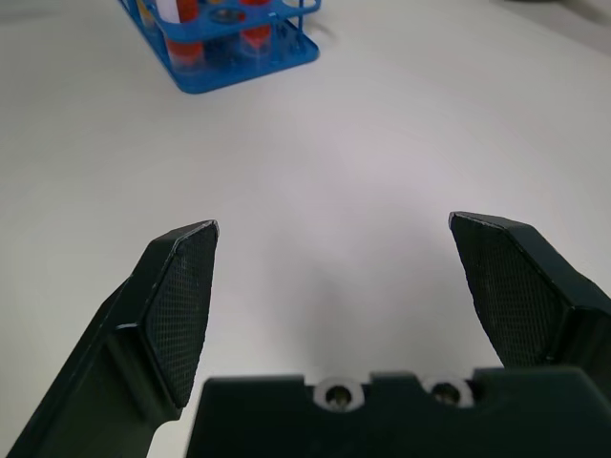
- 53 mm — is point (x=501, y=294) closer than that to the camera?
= No
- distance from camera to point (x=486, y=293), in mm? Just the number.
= 85
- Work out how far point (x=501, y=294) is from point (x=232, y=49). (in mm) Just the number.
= 298
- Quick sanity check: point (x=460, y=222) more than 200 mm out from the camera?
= No
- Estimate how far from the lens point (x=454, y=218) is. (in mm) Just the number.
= 103
